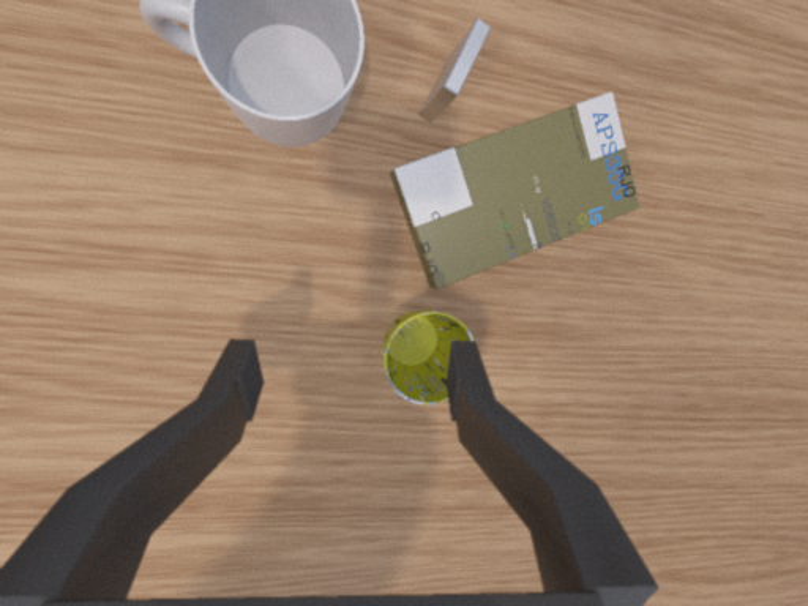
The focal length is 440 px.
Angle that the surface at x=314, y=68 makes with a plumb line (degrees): 90
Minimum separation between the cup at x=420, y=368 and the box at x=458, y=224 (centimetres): 1.4
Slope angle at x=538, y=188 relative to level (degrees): 0
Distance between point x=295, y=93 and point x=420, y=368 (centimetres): 18.4
